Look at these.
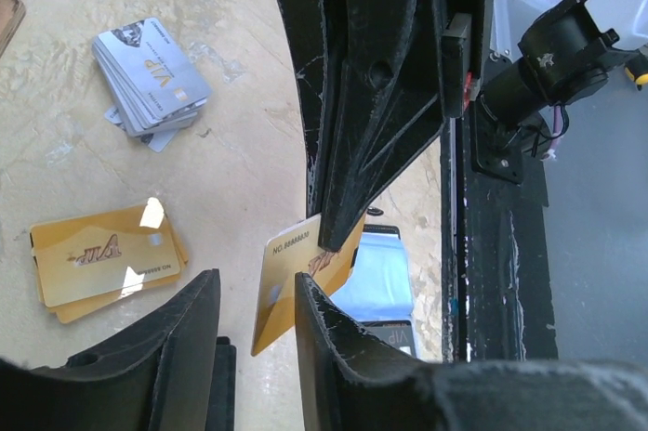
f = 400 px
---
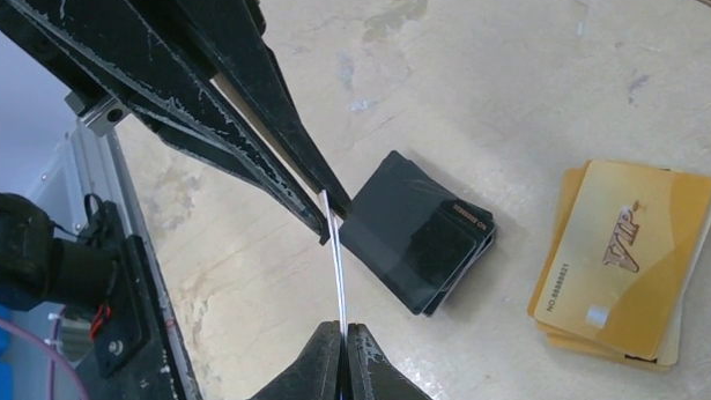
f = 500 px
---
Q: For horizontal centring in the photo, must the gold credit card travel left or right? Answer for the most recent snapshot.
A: left
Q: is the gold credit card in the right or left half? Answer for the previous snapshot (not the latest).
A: left
